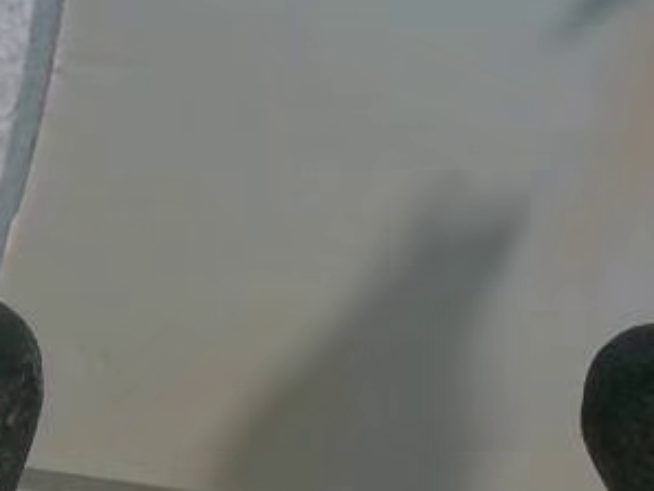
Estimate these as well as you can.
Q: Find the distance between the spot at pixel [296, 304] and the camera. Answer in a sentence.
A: The spot at pixel [296, 304] is at a depth of 17.4 cm.
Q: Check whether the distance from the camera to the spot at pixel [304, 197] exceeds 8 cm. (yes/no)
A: Yes
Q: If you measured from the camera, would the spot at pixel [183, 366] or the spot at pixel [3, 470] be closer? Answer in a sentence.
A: Between the spot at pixel [183, 366] and the spot at pixel [3, 470], the lens is nearest to the spot at pixel [3, 470].
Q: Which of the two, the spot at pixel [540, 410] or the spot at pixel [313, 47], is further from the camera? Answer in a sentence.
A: Of the spot at pixel [540, 410] and the spot at pixel [313, 47], the one with the larger depth is the spot at pixel [540, 410].
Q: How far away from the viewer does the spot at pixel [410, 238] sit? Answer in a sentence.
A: The estimated depth of the spot at pixel [410, 238] from the camera is 17.3 cm.
